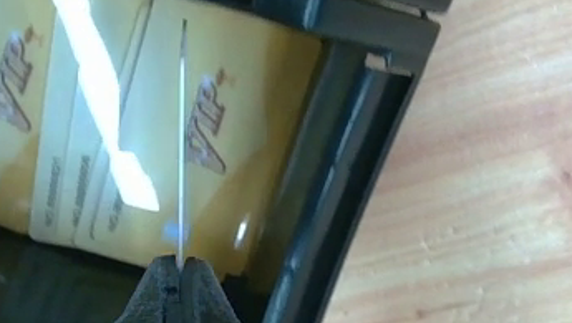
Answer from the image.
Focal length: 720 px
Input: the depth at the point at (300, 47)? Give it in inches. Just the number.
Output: 9
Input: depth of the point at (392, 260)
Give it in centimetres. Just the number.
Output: 26
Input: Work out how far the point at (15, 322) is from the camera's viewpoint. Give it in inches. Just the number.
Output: 8
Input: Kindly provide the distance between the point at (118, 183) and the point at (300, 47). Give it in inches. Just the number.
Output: 3
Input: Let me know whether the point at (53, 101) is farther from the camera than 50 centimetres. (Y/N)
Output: N
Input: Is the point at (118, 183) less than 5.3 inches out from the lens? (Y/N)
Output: N
